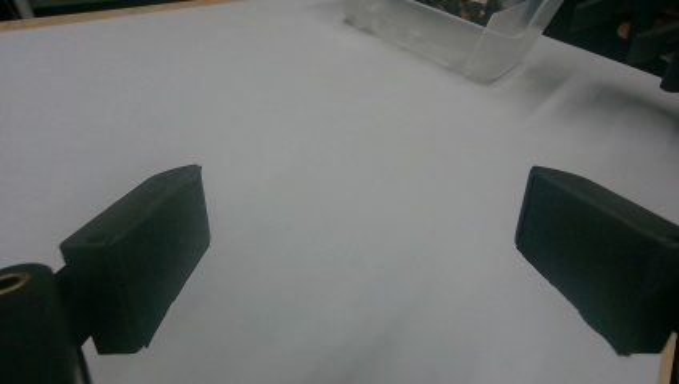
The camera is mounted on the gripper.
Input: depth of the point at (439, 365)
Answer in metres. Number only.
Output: 0.153
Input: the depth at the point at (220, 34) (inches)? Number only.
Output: 14.6
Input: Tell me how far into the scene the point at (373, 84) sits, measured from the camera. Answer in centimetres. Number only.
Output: 34.3
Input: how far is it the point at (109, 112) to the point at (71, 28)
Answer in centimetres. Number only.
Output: 16.0
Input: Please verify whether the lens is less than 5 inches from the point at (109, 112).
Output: no
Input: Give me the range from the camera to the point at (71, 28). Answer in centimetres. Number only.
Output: 32.9
